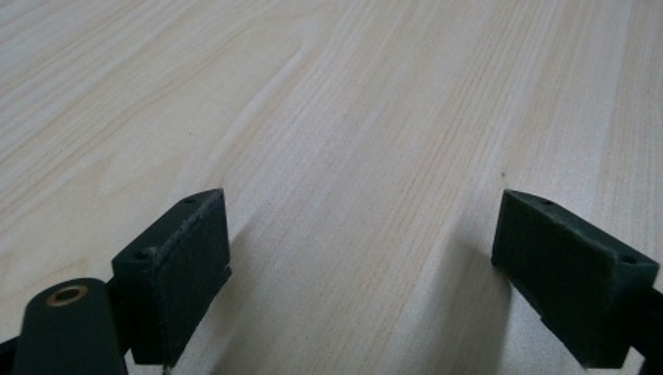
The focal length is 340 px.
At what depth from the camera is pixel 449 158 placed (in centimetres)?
12.0

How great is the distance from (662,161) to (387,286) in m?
0.110

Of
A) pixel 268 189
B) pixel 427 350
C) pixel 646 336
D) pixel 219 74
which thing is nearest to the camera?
pixel 646 336

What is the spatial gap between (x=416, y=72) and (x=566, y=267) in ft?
0.317

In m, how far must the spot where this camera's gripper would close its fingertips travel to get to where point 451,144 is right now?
0.042

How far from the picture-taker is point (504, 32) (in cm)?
15.2

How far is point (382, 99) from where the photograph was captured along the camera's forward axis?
13.3cm

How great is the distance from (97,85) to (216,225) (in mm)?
100

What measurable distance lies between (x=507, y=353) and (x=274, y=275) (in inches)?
2.66

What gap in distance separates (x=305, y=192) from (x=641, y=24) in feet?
0.572

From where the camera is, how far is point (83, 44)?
14.7 centimetres

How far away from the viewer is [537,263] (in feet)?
0.252

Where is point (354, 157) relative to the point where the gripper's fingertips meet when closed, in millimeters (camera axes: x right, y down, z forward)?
(-2, -18, 6)

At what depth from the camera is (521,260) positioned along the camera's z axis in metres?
0.081

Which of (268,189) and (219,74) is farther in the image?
(219,74)

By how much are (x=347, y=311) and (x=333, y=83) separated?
8.7 centimetres

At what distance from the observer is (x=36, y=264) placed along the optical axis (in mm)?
101

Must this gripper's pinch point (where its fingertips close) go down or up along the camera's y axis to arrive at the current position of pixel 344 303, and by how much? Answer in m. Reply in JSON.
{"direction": "down", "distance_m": 0.026}

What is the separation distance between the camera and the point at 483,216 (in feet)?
0.359

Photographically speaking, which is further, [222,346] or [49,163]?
[49,163]

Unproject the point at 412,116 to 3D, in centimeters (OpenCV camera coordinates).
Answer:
(3.1, -2.7, 12.9)

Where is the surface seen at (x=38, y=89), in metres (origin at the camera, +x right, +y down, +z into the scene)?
(-0.117, -0.039, 0.135)

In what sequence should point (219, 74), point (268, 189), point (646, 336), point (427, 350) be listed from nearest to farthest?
1. point (646, 336)
2. point (427, 350)
3. point (268, 189)
4. point (219, 74)

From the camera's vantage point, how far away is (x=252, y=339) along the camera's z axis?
0.302 feet

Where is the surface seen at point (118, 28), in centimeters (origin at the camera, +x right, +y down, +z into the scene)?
(-9.7, -7.2, 15.2)

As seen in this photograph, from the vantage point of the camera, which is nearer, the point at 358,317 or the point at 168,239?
the point at 168,239

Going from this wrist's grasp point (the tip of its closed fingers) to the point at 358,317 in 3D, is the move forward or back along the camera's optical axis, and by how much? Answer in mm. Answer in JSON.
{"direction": "back", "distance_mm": 19}
